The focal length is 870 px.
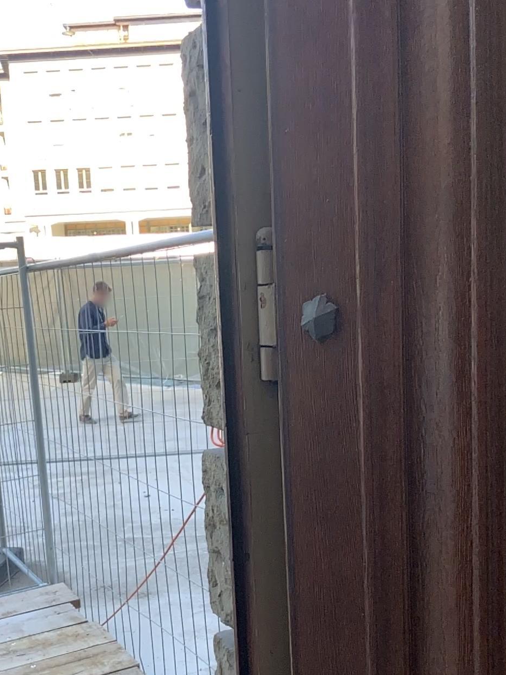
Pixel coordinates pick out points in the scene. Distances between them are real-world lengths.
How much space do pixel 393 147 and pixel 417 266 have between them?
0.16 m

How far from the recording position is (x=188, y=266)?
9.54 feet

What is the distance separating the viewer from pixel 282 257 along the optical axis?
1.27 meters

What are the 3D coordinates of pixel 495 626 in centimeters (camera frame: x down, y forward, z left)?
(37, 111, -31)

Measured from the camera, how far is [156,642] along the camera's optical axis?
4288mm

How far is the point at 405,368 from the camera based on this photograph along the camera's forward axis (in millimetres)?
1177

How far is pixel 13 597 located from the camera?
429 cm

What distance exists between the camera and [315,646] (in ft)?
4.28

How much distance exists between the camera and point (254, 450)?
135 centimetres

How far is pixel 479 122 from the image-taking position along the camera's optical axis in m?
1.06

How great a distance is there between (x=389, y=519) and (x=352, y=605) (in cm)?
15

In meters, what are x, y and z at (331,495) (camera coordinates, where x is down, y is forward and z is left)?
(0.23, 1.25, -0.11)

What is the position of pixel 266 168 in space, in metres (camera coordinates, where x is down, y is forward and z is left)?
(-0.25, 1.30, -0.02)

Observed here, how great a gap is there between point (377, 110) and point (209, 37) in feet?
1.14

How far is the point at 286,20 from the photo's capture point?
123 centimetres

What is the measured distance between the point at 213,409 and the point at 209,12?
2.01 ft

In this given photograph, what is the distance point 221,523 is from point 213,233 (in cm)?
47
